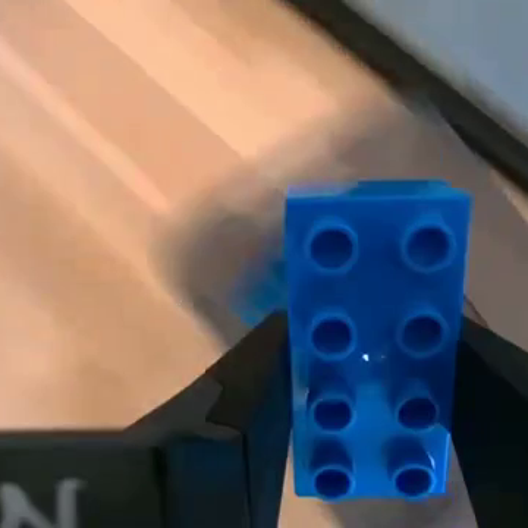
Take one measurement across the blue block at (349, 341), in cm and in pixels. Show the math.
Physical span ≈ 3.0 cm
Edges: (291, 341), (456, 341)
Span in pixels = 456 − 291 = 165 px
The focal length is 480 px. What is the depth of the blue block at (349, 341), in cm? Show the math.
Depth = focal length × physical span / span in pixels = 480 × 3.0 / 165 = 8.7 cm
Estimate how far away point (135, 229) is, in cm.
28.7
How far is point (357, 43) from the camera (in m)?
0.33
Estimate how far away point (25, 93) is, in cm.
30.9
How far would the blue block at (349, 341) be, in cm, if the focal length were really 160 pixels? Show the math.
Depth = focal length × physical span / span in pixels = 160 × 3.0 / 165 = 2.9 cm
